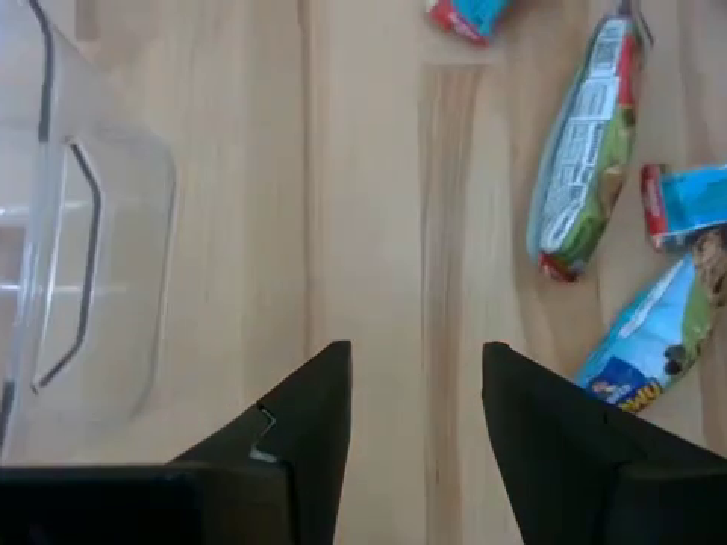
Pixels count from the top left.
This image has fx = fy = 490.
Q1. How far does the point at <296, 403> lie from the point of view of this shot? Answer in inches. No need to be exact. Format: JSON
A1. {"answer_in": 3}

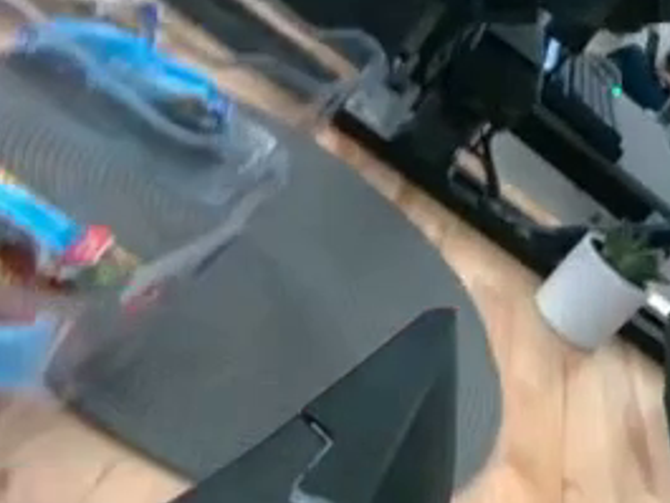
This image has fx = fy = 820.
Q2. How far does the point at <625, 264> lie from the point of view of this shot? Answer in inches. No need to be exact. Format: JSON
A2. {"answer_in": 24}

